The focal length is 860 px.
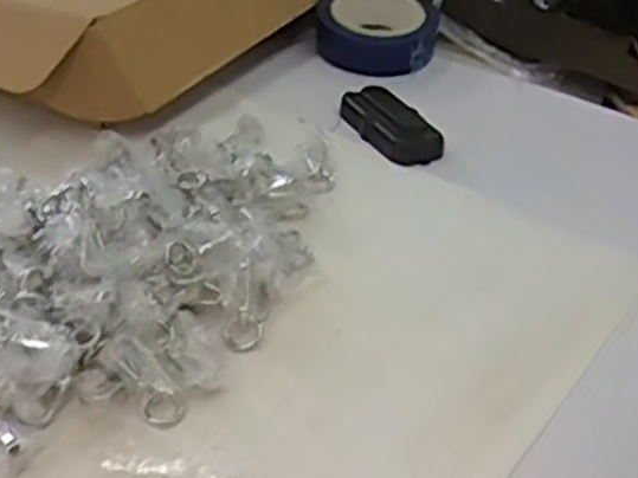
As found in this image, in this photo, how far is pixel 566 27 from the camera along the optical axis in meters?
0.807

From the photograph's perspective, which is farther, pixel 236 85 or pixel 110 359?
pixel 236 85

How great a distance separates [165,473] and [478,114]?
0.574 meters

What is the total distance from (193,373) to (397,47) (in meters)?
0.439

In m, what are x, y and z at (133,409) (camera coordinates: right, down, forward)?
(-0.099, 0.091, 0.465)

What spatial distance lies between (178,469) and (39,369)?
0.088 meters

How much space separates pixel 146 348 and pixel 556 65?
51.7cm

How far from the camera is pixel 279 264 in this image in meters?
0.546

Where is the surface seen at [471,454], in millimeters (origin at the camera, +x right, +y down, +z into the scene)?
(77, 109, 432)

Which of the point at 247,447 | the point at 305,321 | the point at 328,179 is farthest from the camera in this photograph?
the point at 328,179

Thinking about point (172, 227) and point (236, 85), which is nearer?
point (172, 227)

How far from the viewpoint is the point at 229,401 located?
0.477m

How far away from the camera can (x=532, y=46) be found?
83.8cm

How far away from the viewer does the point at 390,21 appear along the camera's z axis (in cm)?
84.8

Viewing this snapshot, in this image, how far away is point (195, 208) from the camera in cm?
58.8

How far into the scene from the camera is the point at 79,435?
1.476 feet

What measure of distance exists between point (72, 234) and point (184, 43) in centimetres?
28.2

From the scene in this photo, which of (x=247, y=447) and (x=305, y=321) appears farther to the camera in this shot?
(x=305, y=321)

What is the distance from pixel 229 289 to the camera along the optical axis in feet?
1.724

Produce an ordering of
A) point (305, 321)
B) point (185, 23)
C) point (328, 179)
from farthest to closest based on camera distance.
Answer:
point (185, 23), point (328, 179), point (305, 321)

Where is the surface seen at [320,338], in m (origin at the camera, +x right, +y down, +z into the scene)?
(0.001, 0.061, 0.522)

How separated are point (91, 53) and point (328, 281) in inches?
10.19

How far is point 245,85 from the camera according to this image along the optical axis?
0.787m
